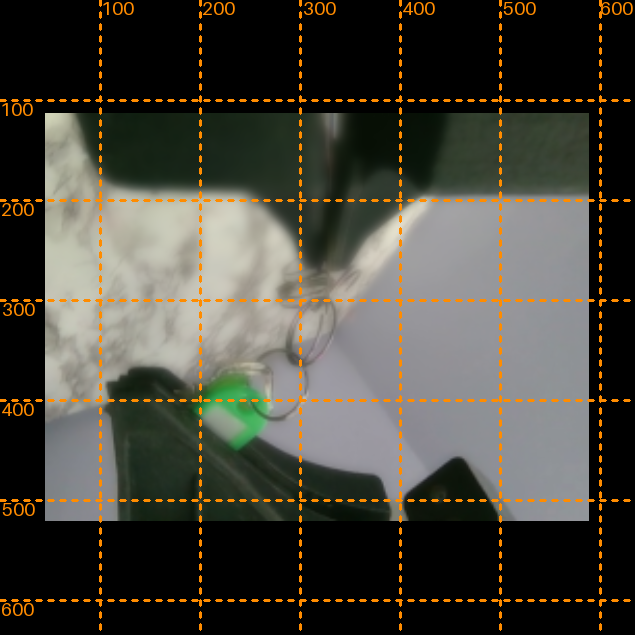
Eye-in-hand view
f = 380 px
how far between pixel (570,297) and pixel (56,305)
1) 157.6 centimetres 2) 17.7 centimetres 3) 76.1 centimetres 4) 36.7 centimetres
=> 3)
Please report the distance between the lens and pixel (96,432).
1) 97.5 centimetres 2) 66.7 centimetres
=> 2)
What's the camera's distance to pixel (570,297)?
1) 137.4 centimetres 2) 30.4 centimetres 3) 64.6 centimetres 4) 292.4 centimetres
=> 3)
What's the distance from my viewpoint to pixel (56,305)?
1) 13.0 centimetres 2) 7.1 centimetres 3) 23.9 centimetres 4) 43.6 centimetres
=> 4)
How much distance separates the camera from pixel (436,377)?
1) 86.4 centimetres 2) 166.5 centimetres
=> 1)
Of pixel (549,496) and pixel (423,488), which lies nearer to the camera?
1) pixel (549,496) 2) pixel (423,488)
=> 2)
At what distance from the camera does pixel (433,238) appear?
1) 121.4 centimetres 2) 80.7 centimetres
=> 2)
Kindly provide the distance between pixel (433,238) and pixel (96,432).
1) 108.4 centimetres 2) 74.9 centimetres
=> 2)
